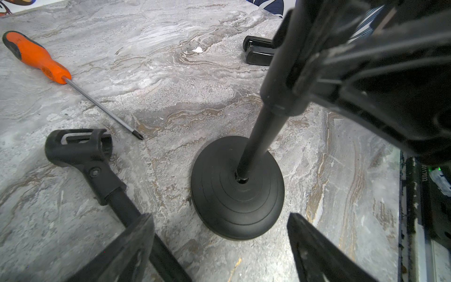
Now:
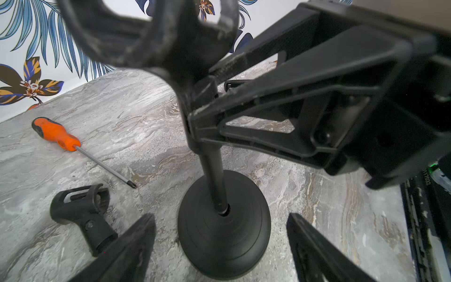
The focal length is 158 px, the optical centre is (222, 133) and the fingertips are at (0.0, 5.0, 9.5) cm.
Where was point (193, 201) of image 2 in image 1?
[210, 164]
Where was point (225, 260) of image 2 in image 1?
[238, 225]
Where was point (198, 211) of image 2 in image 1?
[214, 174]
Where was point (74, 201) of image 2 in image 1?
[73, 144]
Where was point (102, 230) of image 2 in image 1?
[109, 180]
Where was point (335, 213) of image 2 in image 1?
[341, 194]
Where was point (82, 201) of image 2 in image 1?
[84, 145]
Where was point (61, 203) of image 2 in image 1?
[57, 144]
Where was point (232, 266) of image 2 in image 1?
[244, 230]
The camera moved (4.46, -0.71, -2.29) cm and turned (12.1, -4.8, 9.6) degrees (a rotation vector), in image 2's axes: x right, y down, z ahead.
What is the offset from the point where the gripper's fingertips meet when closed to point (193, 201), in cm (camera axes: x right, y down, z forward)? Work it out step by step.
Match in image 1: (210, 164)
Lens distortion: small
Corrected for the turn = (210, 164) rotated by (-12.1, 4.8, -9.6) degrees = (231, 201)
Parallax in x = 231 - 193 = 38 px
Pixels from centre = 231 - 222 = 9 px
Depth = (focal length * move right - pixels from centre * move ahead) / parallax = (158 * 4.46 - 9 * (-2.29)) / 38 = (704.68 - (-20.61)) / 38 = 725.29 / 38 = 19.1 cm
Right of the camera: about -3.4 cm
Down from the camera: about 7.8 cm
Offset = (right, down, depth) - fingertips = (-3.4, 7.8, 19.1) - (0.0, 5.0, 9.5) = (-3.4, 2.8, 9.6) cm
Between the fingers? no
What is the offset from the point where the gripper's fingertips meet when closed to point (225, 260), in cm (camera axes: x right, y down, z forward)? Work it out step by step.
Match in image 1: (238, 225)
Lens distortion: small
Corrected for the turn = (238, 225) rotated by (-12.1, 4.8, -9.6) degrees = (277, 273)
Parallax in x = 277 - 225 = 52 px
Pixels from centre = 277 - 222 = 55 px
Depth = (focal length * move right - pixels from centre * move ahead) / parallax = (158 * 4.46 - 55 * (-2.29)) / 52 = (704.68 - (-125.95)) / 52 = 830.63 / 52 = 16.0 cm
Right of the camera: about 0.3 cm
Down from the camera: about 12.1 cm
Offset = (right, down, depth) - fingertips = (0.3, 12.1, 16.0) - (0.0, 5.0, 9.5) = (0.3, 7.1, 6.5) cm
Between the fingers? no
